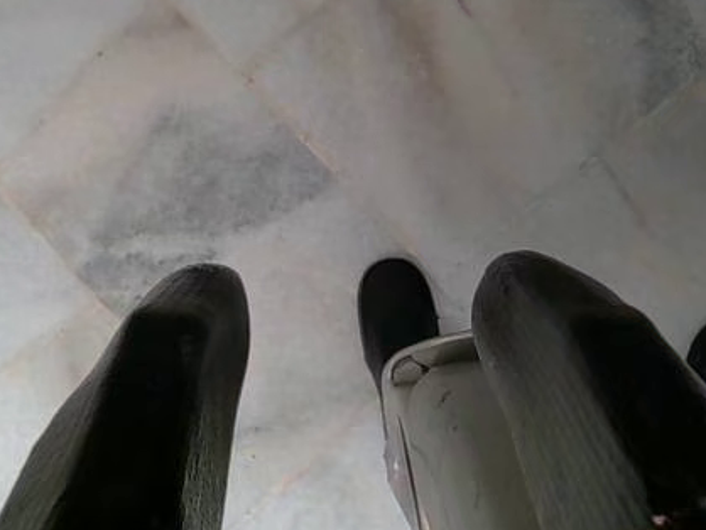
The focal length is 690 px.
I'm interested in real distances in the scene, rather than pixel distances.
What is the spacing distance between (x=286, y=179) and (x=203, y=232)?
9.6 cm

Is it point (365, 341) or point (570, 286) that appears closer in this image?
point (570, 286)

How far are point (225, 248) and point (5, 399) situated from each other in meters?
0.267

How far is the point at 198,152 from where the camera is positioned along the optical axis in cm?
67.0

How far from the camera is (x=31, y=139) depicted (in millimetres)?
670

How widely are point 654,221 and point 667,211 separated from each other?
16mm

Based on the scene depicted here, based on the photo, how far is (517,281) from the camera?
3.64 inches

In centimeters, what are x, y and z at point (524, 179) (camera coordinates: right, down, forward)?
(16.5, -8.3, 67.4)

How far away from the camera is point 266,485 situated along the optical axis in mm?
675

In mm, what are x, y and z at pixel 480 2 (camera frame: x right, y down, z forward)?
(125, -259, 674)

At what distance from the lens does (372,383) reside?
0.672 meters

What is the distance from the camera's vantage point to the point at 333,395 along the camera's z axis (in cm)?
67.3

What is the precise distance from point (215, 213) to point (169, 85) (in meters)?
0.137

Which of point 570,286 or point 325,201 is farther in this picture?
point 325,201

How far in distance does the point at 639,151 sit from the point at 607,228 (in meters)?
0.082

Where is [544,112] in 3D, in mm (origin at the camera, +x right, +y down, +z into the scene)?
(186, -150, 675)

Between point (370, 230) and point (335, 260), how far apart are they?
1.79 inches

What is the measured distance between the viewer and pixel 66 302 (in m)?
0.670

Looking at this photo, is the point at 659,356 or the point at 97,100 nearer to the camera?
the point at 659,356

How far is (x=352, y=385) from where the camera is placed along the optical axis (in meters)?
0.672

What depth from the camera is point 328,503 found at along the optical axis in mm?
675
